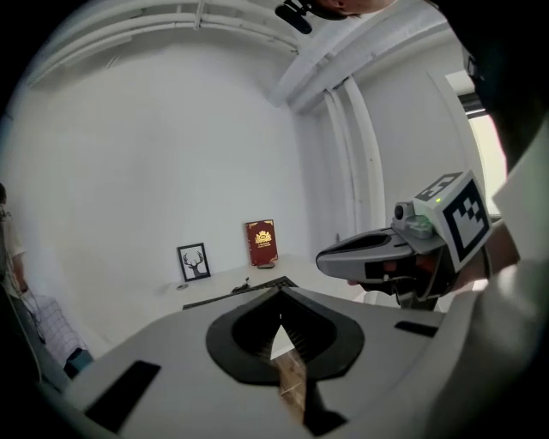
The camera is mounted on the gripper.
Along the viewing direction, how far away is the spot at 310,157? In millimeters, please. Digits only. 1018
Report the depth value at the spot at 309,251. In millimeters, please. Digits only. 1015
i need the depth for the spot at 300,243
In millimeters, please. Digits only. 977
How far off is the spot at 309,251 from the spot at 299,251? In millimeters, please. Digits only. 96
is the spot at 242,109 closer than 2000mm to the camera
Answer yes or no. Yes.
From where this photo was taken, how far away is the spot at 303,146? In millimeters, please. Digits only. 984
